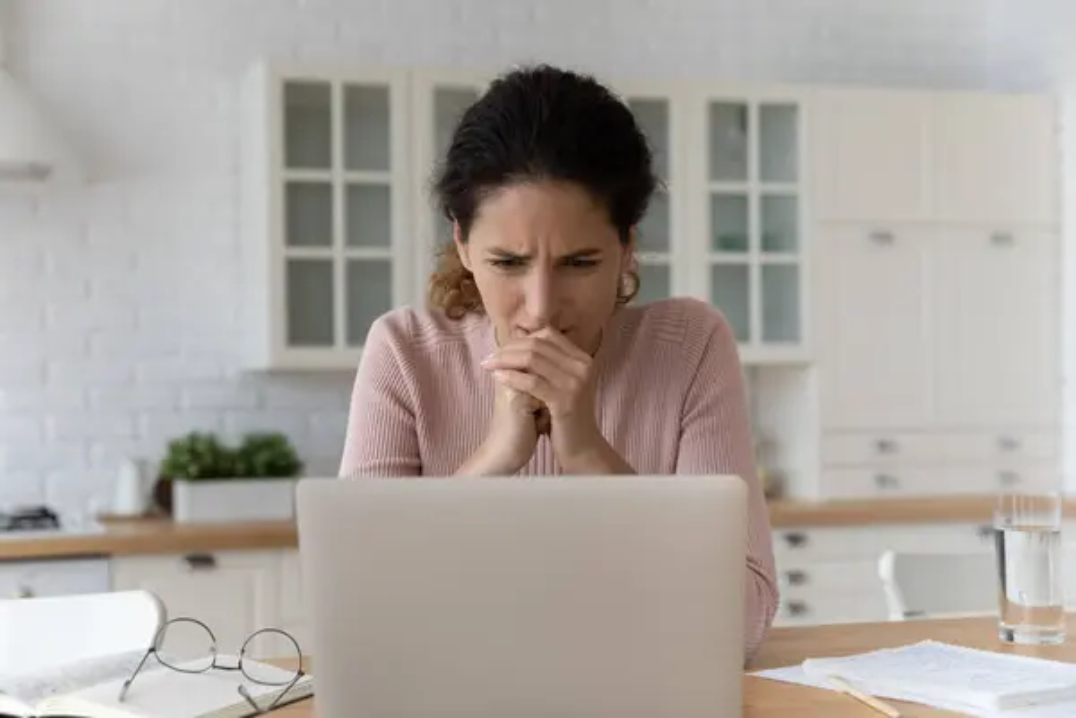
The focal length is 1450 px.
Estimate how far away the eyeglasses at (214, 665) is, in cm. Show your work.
Edges: (139, 659), (304, 672)
True span ≈ 18.2 cm
Apparent span = √((304 - 139)² + (672 - 659)²) = 166 px
Depth = focal length · true span / apparent span = 1450 · 18.2 / 166 = 159.0 cm
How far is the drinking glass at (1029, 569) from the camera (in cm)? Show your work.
Edges: (1026, 494), (1030, 644)
True span ≈ 18.6 cm
Apparent span = √((1030 - 1026)² + (644 - 494)²) = 150 px
Depth = focal length · true span / apparent span = 1450 · 18.6 / 150 = 179.8 cm
